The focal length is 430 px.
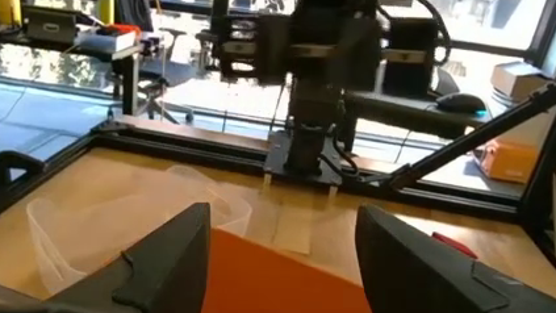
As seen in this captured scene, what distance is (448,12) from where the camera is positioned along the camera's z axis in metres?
3.312

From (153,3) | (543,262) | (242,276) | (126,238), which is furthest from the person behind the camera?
(153,3)

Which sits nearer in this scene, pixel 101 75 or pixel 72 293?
pixel 72 293

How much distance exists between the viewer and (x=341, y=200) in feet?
2.331

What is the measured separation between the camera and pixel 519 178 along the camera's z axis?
298.4 cm

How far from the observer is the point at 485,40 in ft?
11.063

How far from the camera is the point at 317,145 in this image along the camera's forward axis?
2.315 ft

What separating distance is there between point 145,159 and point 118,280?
69.1 cm

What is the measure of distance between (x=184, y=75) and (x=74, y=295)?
10.858 feet

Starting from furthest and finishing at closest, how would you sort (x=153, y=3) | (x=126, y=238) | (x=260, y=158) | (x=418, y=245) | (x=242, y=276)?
(x=153, y=3) → (x=260, y=158) → (x=126, y=238) → (x=242, y=276) → (x=418, y=245)

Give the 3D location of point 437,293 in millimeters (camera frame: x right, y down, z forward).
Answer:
(25, 22, 71)

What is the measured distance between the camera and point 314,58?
1.316 ft

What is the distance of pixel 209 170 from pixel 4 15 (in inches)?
78.27

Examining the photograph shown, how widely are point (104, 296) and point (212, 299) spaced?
31.3 cm

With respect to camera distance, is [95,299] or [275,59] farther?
[275,59]

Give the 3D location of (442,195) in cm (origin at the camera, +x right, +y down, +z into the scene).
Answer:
(27.6, 6.5, 74.5)

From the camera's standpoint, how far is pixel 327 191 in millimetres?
722

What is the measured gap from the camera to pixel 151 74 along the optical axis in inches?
115.35

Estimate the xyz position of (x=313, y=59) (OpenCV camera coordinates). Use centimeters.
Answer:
(3.2, -9.1, 40.2)

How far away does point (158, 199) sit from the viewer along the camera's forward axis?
0.565 m

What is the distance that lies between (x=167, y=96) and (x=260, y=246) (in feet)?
10.058

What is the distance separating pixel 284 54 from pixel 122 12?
2.563 metres

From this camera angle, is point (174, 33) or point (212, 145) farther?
point (174, 33)
